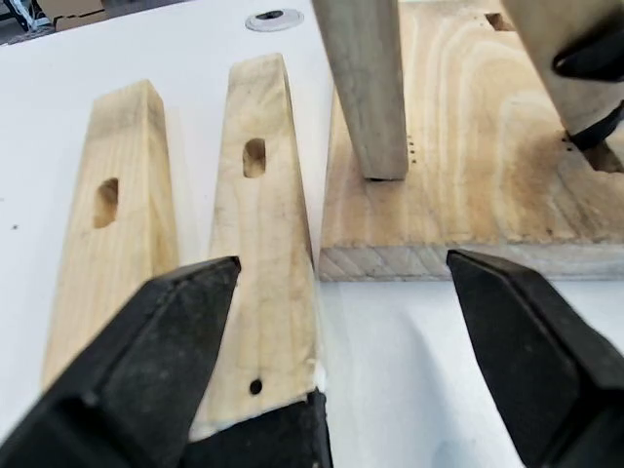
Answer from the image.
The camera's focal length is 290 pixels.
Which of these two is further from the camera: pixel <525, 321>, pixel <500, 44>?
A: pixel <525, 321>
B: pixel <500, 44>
B

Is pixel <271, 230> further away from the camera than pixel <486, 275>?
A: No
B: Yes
B

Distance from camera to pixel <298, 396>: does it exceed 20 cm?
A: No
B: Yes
A

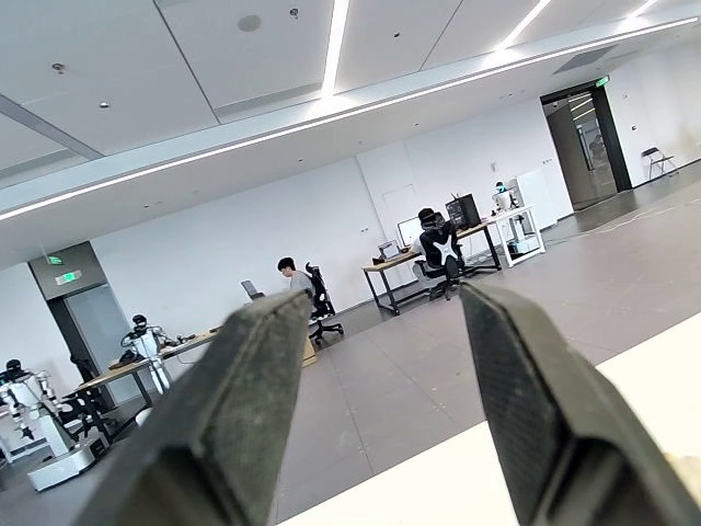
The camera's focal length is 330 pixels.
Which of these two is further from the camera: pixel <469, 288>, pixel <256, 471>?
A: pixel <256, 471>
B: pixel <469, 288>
B

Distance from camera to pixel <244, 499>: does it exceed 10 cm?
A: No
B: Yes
A

